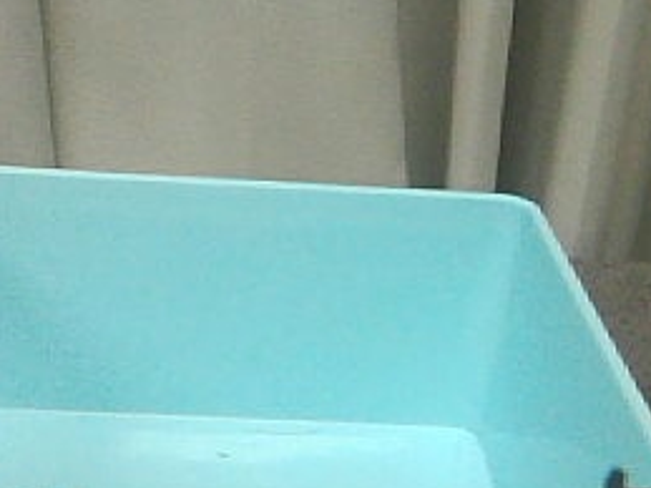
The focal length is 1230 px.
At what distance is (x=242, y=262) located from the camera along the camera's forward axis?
46.5cm

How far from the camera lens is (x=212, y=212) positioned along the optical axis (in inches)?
18.01

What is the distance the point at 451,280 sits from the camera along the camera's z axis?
0.47 meters

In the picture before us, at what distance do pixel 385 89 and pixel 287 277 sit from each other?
0.645ft

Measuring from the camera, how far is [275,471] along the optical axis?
1.506 feet

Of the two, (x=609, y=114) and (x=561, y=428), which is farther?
(x=609, y=114)

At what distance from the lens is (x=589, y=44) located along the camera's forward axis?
25.53 inches

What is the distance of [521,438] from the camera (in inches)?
16.73

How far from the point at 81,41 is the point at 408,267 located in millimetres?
247

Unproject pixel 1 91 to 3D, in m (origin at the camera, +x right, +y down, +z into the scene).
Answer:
(-0.161, -0.075, 0.614)

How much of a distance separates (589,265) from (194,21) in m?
0.25

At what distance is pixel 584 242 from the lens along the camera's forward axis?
0.70 meters

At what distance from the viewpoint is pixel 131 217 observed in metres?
0.46

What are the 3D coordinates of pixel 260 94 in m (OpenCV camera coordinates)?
(-0.033, -0.076, 0.629)

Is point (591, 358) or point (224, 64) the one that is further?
point (224, 64)

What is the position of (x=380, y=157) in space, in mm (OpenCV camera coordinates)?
(29, -46, 650)

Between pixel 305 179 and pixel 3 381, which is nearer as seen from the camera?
pixel 3 381

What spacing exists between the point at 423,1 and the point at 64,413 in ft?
0.95

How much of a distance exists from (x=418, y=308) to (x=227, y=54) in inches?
8.34

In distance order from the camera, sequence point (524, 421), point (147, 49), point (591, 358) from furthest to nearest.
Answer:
1. point (147, 49)
2. point (524, 421)
3. point (591, 358)

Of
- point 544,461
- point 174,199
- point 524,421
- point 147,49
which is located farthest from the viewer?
point 147,49

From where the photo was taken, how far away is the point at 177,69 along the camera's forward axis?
634mm

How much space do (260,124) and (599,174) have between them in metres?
0.19
